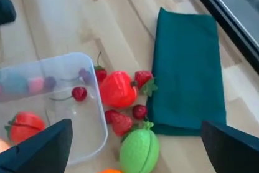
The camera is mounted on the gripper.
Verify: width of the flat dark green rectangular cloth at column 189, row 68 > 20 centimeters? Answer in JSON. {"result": false}
